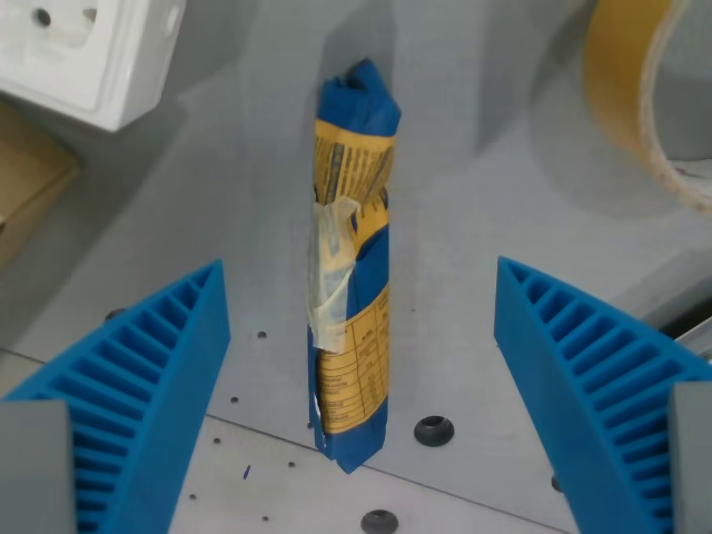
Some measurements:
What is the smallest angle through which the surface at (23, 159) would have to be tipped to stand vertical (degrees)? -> 1 degree
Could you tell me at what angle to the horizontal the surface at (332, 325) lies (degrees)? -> 9 degrees
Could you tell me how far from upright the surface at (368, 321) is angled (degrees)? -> 36 degrees
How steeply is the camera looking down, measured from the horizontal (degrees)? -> 64 degrees
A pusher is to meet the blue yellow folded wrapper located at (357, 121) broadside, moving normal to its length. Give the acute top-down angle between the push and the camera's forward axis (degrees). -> 90 degrees
